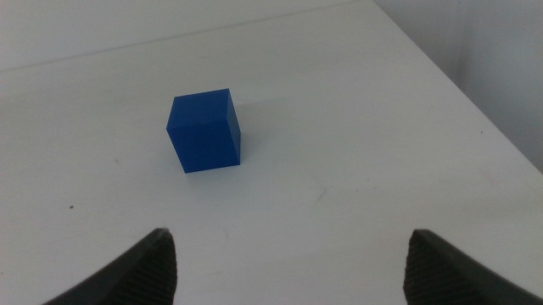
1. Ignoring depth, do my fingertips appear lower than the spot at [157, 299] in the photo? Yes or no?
No
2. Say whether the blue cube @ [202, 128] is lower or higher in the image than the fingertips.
Higher
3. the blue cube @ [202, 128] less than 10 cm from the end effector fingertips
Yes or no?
No
